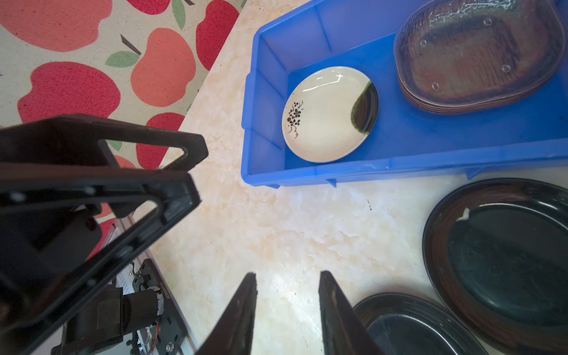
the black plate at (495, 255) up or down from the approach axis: Down.
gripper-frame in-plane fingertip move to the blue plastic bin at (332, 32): 76 mm right; 127 mm up.
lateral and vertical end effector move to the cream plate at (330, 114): 74 mm right; 18 mm up.
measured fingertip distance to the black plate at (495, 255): 240 mm.
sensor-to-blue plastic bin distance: 312 mm.
